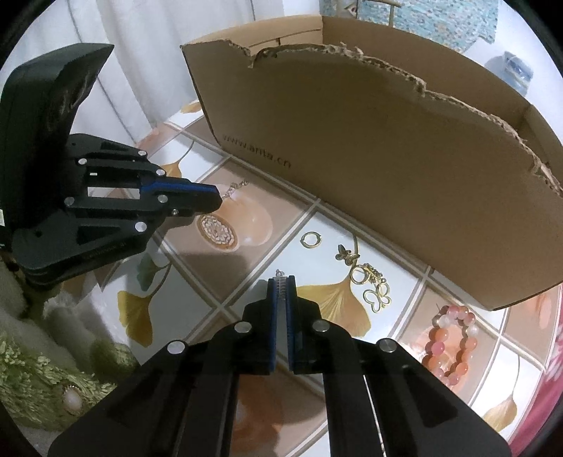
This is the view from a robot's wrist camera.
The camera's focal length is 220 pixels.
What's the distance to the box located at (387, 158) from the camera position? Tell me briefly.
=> Relative to the camera, the box located at (387, 158) sits at a depth of 3.7 inches.
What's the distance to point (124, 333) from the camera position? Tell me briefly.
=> Relative to the camera, point (124, 333) sits at a depth of 4.7 inches.
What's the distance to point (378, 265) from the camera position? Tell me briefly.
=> Relative to the camera, point (378, 265) sits at a depth of 5.2 inches.
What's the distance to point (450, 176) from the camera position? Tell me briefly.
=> Relative to the camera, point (450, 176) sits at a depth of 2.9 inches.
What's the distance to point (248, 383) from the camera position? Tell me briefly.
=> Relative to the camera, point (248, 383) sits at a depth of 4.1 inches.
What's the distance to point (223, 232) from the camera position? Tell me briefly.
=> Relative to the camera, point (223, 232) sits at a depth of 6.1 inches.
